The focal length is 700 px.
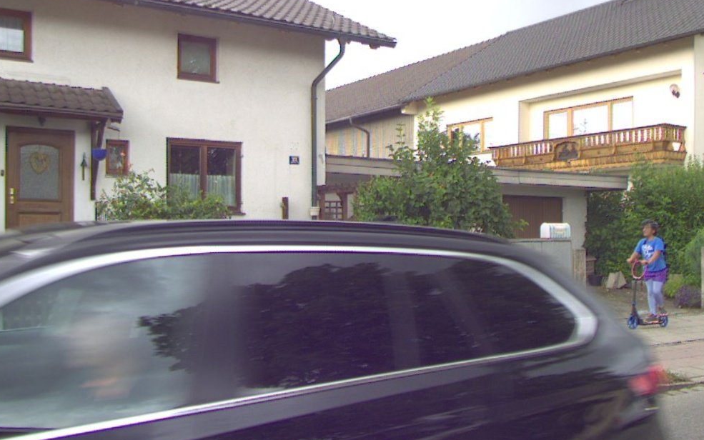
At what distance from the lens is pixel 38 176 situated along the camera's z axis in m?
11.0

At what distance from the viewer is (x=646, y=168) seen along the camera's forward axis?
756 inches

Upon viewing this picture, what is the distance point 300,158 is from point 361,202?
12.0ft

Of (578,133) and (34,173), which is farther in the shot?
(578,133)

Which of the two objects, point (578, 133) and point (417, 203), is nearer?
point (417, 203)

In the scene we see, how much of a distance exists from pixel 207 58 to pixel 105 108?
8.60 ft

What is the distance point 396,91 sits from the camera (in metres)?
31.9

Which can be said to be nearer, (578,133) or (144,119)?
(144,119)

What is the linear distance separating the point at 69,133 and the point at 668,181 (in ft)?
46.2

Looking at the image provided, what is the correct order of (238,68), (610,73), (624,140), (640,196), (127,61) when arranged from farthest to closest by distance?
(610,73) > (624,140) > (640,196) > (238,68) > (127,61)

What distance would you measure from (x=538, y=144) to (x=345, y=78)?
2192 centimetres

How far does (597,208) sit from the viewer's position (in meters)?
20.0

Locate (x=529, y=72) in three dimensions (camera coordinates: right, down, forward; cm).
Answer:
(623, -504, 2565)

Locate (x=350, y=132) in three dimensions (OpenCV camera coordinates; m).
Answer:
(-0.17, -4.14, 34.69)

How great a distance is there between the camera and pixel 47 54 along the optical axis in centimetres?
1089

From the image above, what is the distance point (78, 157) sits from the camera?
1110cm

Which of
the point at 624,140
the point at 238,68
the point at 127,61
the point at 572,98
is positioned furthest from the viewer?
the point at 572,98

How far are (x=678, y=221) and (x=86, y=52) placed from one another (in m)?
14.1

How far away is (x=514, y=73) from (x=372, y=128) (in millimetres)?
8679

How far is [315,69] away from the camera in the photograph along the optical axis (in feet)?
43.6

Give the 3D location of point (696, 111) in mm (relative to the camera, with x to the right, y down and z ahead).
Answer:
(9822, -2992, 21165)

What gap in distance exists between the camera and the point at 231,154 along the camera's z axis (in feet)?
42.0

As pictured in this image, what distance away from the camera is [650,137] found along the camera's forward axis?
20968 mm
